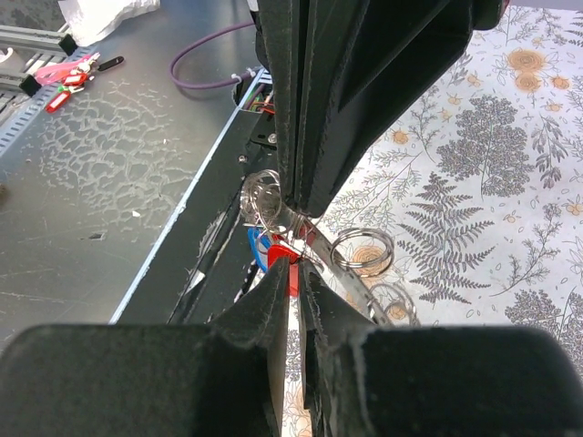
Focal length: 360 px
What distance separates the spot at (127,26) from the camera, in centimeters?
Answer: 66.4
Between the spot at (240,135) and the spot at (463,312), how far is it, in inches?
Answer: 13.8
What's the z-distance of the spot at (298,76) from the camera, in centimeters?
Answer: 9.6
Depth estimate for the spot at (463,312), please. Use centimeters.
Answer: 34.7
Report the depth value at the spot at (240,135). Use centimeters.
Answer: 49.3
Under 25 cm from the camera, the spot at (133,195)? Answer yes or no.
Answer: no
